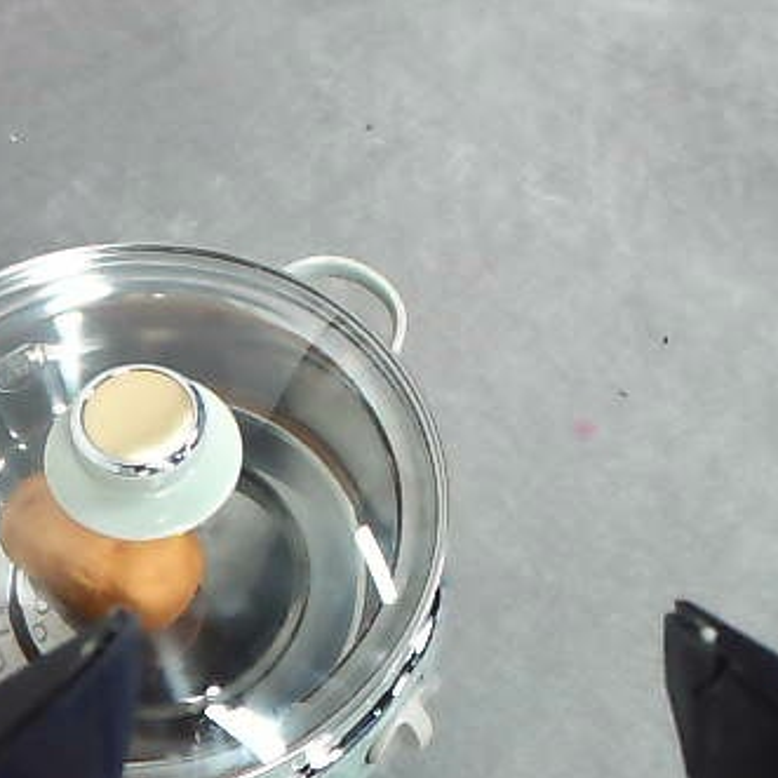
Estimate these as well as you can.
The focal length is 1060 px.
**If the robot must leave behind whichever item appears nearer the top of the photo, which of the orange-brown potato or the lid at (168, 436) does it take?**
the orange-brown potato

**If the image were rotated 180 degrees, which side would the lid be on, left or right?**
right

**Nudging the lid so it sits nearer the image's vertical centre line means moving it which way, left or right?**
right

